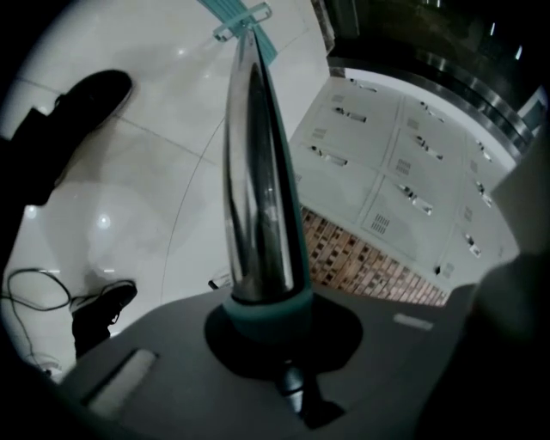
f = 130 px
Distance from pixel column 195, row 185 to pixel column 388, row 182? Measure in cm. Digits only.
73.5

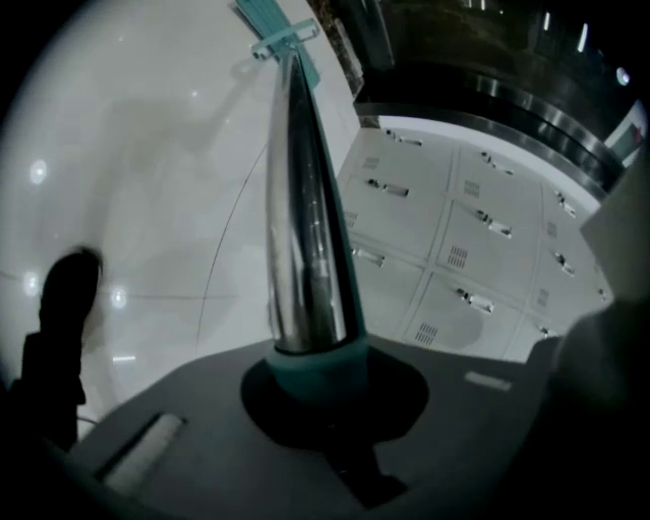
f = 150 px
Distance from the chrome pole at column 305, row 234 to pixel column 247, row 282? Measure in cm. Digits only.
45.8

